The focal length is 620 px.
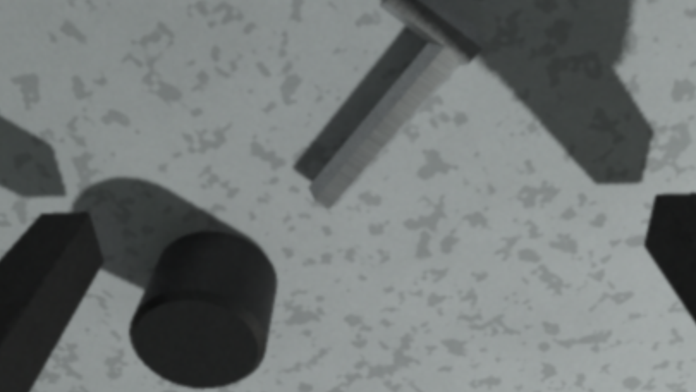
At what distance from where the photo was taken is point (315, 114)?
0.12 meters

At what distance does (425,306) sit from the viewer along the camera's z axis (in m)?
0.15

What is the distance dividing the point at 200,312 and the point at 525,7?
0.270ft

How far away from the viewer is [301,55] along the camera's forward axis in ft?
0.37

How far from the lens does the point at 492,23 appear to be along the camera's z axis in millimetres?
110

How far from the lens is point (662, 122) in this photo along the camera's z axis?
120 mm

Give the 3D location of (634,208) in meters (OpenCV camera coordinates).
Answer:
(0.061, 0.003, 0.131)

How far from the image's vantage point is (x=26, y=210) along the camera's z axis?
13.5 centimetres

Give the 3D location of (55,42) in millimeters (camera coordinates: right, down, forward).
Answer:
(-54, -28, 114)

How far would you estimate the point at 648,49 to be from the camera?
0.367ft

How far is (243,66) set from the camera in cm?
11.6

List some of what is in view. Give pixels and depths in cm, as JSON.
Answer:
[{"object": "cylinder", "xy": [205, 312], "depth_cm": 12.1}, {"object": "hex key", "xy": [408, 90], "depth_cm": 11.1}]
